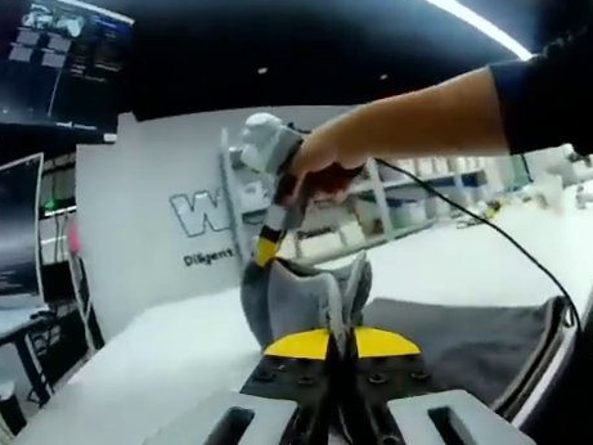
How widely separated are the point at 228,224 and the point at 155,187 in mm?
917

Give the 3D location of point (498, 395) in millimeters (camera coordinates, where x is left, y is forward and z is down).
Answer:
(-134, 123, 127)

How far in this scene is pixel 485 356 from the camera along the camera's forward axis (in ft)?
0.582

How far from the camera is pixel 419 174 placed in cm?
318.7

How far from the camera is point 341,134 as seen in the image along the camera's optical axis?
30.8cm

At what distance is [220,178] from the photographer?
2927mm

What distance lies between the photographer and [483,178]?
411.8 cm

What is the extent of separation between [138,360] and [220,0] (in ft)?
7.940

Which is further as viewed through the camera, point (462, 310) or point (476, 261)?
point (476, 261)

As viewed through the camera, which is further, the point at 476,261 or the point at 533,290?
the point at 476,261

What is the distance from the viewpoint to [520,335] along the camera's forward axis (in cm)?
17.7

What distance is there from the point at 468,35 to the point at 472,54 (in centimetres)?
49.9

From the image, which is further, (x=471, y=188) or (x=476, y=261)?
(x=471, y=188)

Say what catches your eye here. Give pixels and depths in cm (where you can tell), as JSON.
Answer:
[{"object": "gray towel", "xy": [462, 344], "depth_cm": 21.7}, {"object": "white panel", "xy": [152, 260], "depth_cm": 253.4}, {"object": "white bench", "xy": [166, 369], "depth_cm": 34.9}, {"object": "dark sleeve", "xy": [589, 93]}]

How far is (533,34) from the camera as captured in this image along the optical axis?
84.52 inches

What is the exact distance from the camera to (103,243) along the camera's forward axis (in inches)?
91.29

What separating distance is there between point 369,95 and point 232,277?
3042 mm

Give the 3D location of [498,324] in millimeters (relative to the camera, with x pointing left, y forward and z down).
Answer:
(-209, 218, 115)
